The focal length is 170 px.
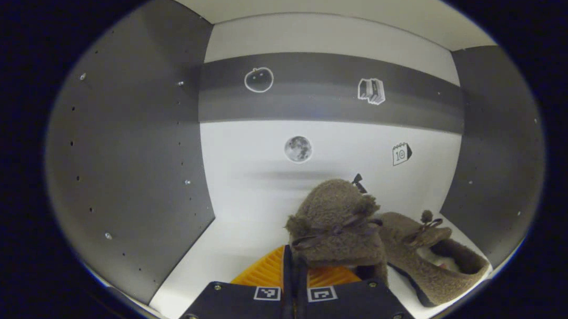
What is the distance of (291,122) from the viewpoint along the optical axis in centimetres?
24.1

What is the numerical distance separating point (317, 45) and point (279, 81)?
9.3 centimetres

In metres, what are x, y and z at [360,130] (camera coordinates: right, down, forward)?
(0.117, -0.052, 0.234)

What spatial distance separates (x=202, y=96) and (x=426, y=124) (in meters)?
0.393

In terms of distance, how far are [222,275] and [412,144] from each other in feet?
1.257

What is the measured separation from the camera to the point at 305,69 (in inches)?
8.35

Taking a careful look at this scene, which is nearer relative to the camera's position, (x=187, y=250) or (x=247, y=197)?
(x=187, y=250)

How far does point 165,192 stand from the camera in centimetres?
17.7

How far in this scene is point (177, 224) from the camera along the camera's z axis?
19.2 cm

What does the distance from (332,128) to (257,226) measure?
237 millimetres

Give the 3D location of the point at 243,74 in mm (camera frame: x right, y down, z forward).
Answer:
(-63, -147, 222)

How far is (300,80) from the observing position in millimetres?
219

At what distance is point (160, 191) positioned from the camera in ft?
0.553

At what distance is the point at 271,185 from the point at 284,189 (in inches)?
0.90

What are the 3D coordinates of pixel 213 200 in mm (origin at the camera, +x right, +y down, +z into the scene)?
(-139, 92, 303)

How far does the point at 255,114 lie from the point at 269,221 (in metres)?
0.223

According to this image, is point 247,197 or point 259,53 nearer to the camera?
point 259,53

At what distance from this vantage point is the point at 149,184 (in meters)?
0.149

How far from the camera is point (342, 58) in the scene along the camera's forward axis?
0.653ft

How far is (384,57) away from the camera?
18.7 cm
